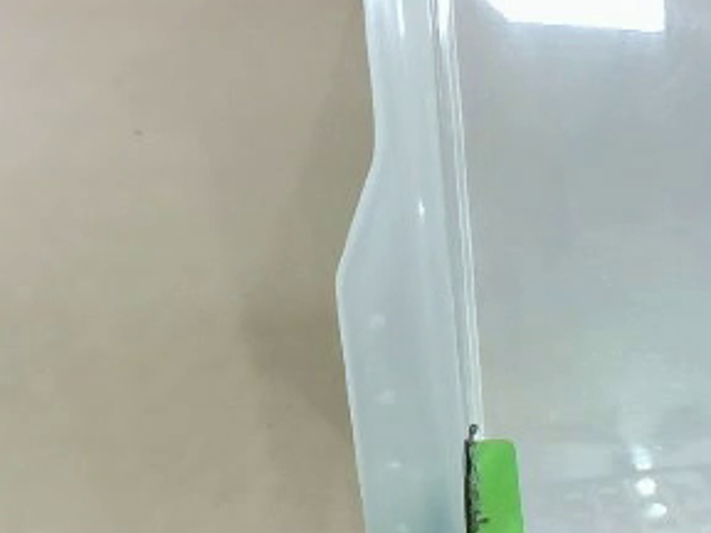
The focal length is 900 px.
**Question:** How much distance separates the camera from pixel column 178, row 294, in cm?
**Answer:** ~20.6 centimeters

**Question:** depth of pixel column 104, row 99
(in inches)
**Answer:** ~7.5 inches

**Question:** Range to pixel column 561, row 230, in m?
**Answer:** ~0.185 meters

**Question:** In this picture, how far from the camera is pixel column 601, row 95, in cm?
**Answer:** ~17.3 centimeters

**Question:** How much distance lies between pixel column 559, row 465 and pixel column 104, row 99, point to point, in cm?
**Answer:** ~13.6 centimeters

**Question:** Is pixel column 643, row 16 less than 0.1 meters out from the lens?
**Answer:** no

